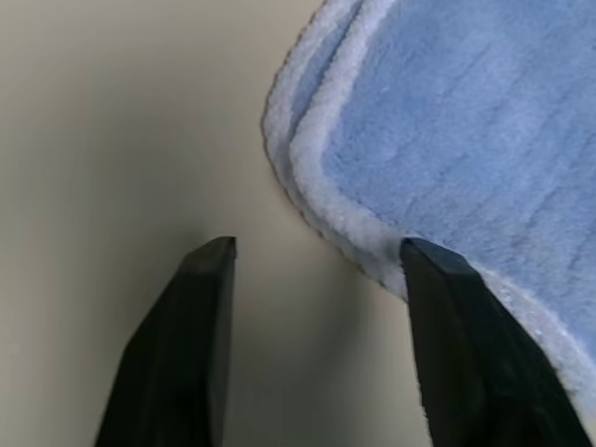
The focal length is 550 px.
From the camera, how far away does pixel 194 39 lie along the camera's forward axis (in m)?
0.165

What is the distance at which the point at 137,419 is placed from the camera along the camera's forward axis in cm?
6.8

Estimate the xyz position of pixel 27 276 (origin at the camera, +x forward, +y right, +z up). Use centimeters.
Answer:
(15.5, -7.8, -1.5)

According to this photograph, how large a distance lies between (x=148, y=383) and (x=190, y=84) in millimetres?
111

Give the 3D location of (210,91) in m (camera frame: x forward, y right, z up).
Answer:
(0.163, -0.026, 0.040)

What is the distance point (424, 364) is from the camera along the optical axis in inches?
4.13

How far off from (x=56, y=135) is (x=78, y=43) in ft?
0.097

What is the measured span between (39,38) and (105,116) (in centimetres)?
3.3

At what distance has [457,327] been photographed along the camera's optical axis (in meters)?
0.087

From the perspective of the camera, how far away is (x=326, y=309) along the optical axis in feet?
0.524

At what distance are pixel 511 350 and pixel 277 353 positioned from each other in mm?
86

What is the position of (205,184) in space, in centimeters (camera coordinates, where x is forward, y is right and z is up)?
(16.1, -2.7, 1.1)

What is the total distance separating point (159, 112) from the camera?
0.531 feet

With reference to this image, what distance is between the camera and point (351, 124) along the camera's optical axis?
0.515ft

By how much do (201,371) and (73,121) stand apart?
0.368 feet

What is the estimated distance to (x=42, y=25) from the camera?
6.41 inches

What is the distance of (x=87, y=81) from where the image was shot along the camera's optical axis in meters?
0.162

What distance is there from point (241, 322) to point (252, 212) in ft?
0.104
